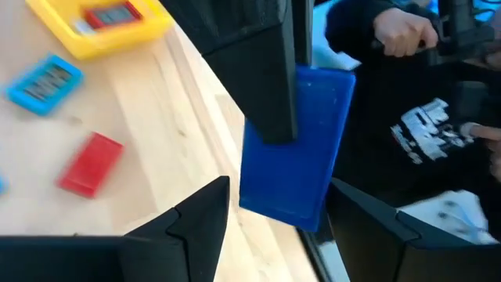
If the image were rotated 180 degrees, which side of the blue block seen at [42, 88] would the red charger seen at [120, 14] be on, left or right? Left.
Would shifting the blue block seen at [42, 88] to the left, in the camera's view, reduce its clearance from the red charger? No.
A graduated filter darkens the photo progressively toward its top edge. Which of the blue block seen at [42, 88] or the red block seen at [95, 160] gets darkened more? The blue block.
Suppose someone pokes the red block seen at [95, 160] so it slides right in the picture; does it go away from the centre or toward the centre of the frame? Toward the centre.
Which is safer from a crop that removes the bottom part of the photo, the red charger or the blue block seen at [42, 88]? The red charger.
